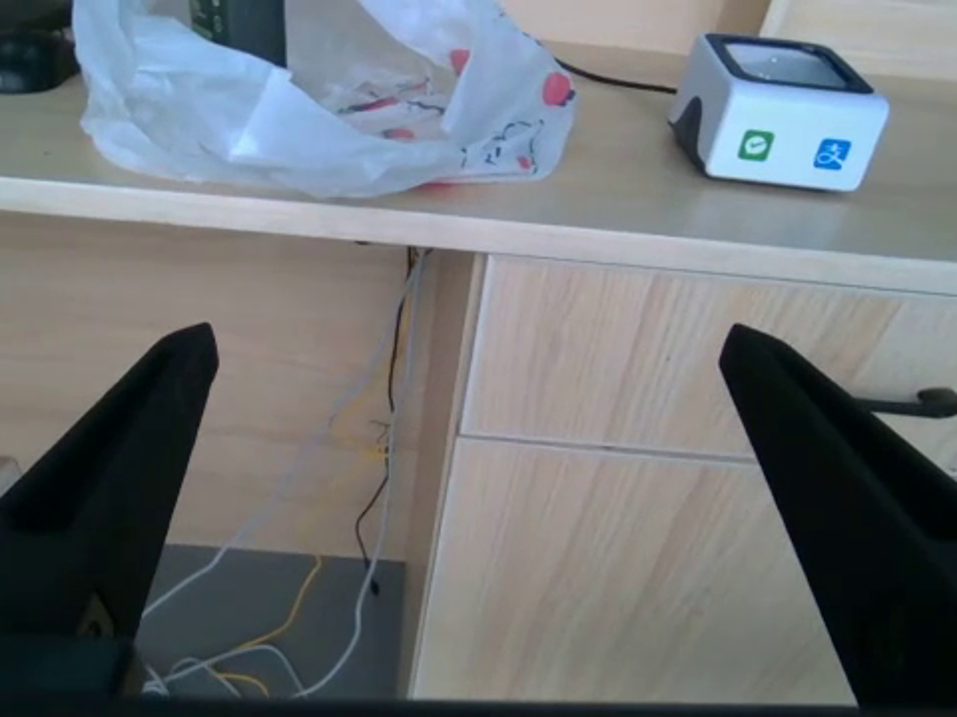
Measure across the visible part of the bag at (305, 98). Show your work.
Real size ~ 28.7 cm
Endpoints: (88, 98), (575, 98)
Apparent size = 575 - 88 = 487 px
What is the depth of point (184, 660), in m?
1.043
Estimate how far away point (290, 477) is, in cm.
107.6
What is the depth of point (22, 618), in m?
0.068
